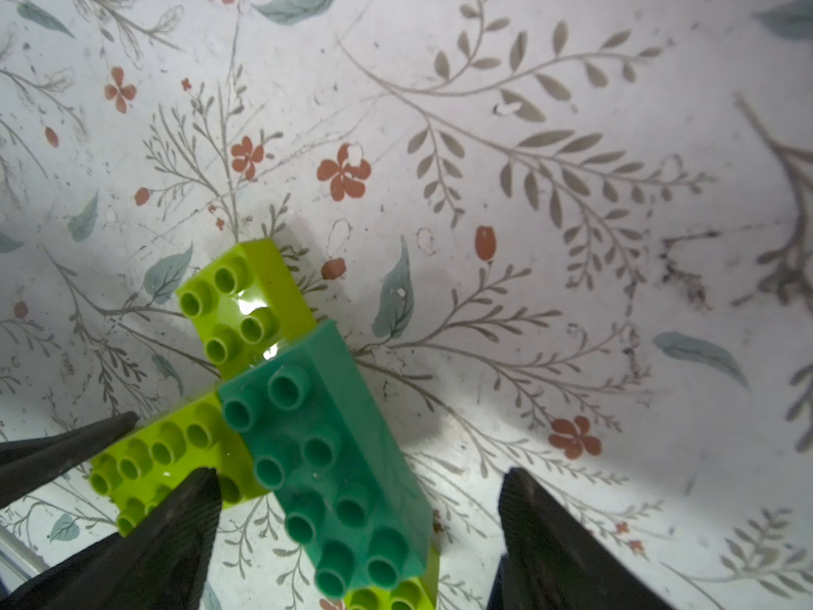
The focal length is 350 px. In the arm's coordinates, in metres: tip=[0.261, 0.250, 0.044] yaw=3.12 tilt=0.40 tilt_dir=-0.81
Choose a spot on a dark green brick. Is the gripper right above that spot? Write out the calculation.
Dark green brick: at (330, 460)
Going straight down, the gripper lands at: (363, 490)
Gap right in the image ≈ -0.006 m
Gap up in the image ≈ 0.014 m
Image right, in the arm's axes = (cos(yaw), sin(yaw)) = (cos(3.12), sin(3.12)) = (-1.000, 0.022)
Image up, in the arm's axes = (-sin(yaw), cos(yaw)) = (-0.022, -1.000)
Move = gap right × image right + gap up × image up = -0.006 × (-1.000, 0.022) + 0.014 × (-0.022, -1.000) = (0.006, -0.014) m
New position = tip + move = (0.261, 0.250) + (0.006, -0.014) = (0.267, 0.236) m
Length of the move = √(0.006² + (-0.014)²) = 0.015 m
Lined up (within 0.02 m)? 0.015 < 0.02, so yes
